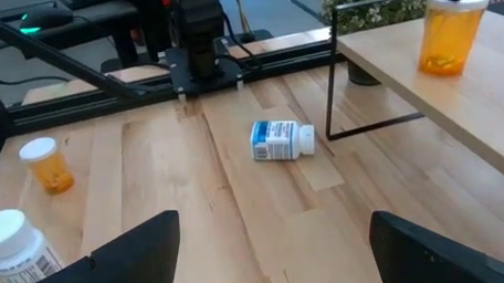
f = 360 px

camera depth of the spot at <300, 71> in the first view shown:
69cm
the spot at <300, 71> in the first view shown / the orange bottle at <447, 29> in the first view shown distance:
39cm
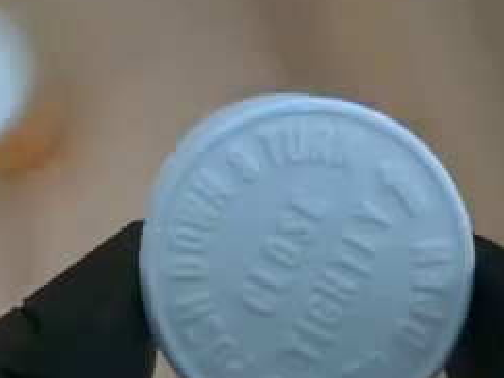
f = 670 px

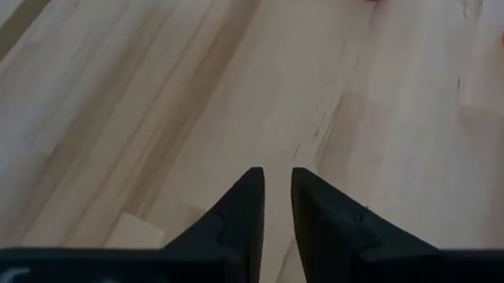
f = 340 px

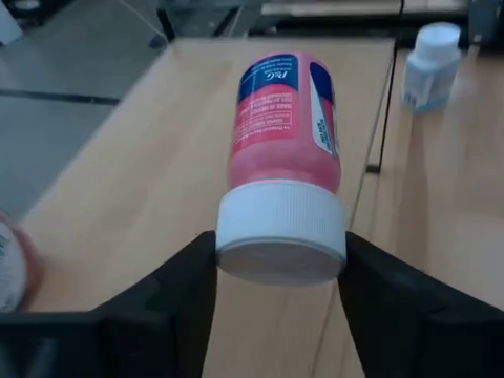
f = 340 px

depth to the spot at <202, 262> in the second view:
9cm
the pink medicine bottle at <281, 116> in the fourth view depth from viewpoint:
10cm
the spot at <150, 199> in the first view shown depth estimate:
45cm
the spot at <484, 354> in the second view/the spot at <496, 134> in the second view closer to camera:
The spot at <484, 354> in the second view
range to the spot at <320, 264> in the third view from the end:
9cm
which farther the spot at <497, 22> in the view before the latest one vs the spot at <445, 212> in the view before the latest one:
The spot at <497, 22> in the view before the latest one
